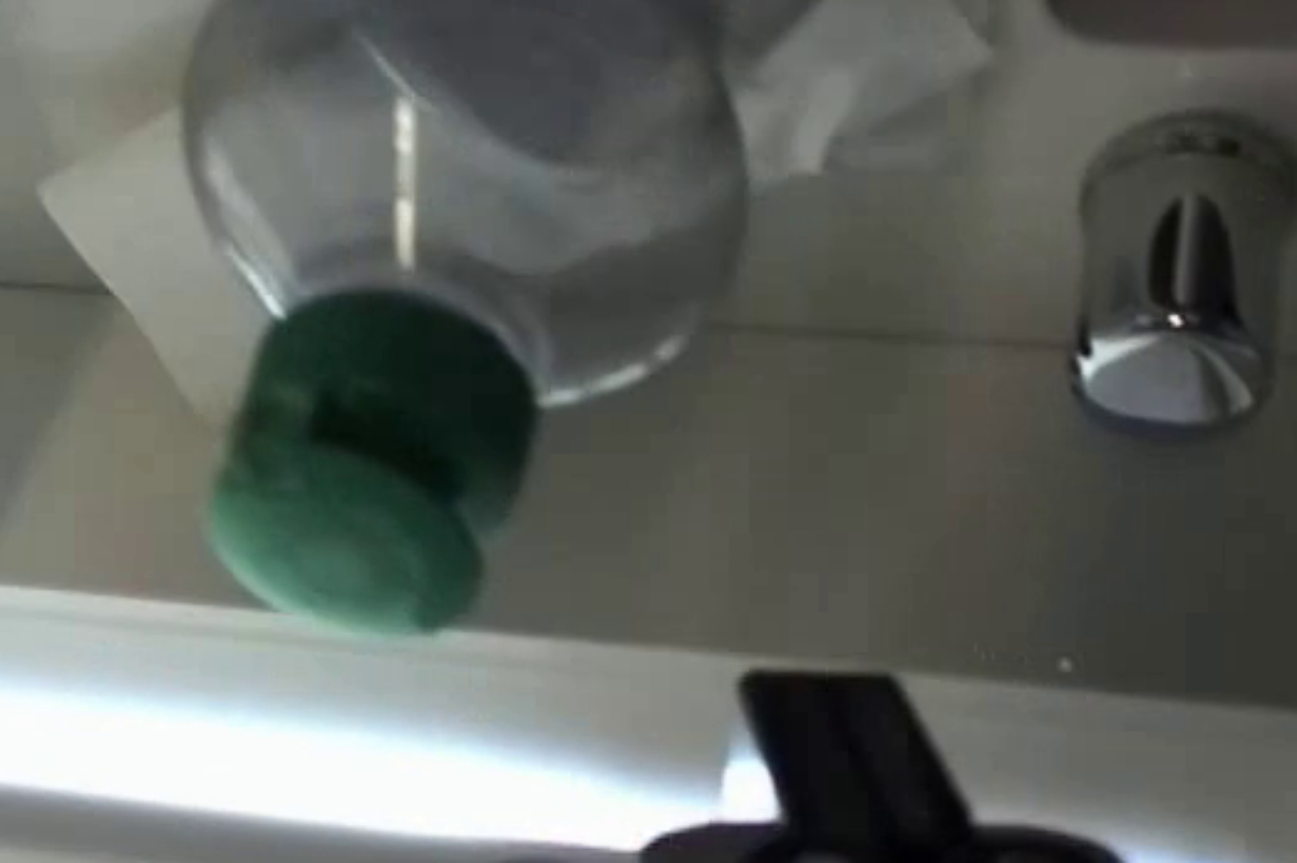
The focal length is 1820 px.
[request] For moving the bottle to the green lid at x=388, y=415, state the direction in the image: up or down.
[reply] down
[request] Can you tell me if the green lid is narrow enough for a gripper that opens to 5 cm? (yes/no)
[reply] yes
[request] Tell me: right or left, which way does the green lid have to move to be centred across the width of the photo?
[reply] right
